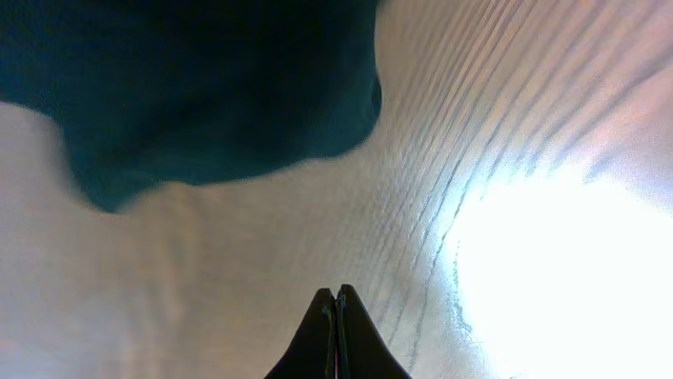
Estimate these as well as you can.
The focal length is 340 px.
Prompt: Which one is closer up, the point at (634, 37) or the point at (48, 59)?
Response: The point at (634, 37)

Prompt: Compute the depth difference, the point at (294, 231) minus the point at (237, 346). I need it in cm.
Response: -4.1cm

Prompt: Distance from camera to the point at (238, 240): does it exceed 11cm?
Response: Yep

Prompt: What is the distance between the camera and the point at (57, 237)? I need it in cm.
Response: 24.5cm

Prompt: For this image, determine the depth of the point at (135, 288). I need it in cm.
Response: 24.9cm

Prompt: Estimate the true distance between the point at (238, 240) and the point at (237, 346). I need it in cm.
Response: 9.0cm

